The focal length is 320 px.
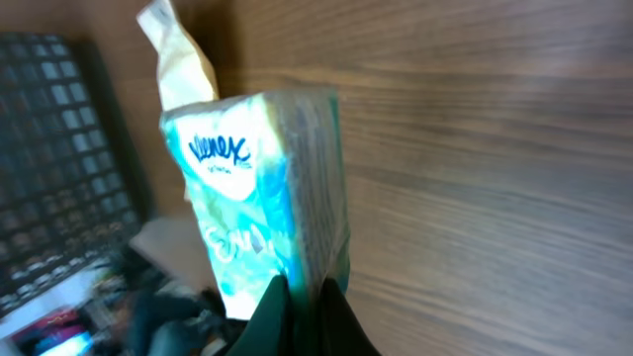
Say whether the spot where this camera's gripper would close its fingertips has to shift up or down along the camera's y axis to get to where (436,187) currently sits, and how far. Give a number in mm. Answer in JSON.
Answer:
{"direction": "up", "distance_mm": 28}

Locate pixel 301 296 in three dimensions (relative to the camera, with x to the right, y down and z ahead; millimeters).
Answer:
(-3, 29, 78)

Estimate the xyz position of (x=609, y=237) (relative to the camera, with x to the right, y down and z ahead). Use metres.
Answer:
(0.145, 0.030, 0.155)

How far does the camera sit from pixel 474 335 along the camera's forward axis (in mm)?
229

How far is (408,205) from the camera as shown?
226mm

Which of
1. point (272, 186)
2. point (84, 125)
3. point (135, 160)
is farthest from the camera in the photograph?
point (135, 160)

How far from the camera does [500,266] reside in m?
0.197

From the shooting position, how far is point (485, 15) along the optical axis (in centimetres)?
15.6

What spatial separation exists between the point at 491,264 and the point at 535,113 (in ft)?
0.320

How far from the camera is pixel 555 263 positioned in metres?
0.176

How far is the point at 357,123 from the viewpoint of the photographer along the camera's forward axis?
0.751 ft

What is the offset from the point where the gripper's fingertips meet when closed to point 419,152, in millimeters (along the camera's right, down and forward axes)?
(68, -50, 111)

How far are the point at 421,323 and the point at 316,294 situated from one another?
0.219m

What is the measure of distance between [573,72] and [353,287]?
23.1cm

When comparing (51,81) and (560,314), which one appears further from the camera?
(51,81)

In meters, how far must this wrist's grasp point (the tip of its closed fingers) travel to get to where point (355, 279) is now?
0.211

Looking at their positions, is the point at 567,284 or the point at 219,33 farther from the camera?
the point at 219,33

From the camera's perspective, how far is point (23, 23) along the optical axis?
2.417 feet

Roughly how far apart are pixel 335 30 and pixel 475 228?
0.157 m

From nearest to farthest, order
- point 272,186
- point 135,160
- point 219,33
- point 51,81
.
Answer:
point 272,186, point 219,33, point 51,81, point 135,160

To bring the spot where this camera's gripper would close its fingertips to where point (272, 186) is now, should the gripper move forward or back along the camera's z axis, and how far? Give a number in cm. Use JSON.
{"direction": "back", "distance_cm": 2.0}

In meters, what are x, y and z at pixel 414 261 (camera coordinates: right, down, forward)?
(0.076, 0.064, 0.240)

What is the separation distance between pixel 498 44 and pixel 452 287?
0.160m

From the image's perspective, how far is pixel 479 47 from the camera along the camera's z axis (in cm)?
16.3

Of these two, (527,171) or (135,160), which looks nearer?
(527,171)

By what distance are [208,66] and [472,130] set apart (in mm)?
202

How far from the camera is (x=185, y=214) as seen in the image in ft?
1.676
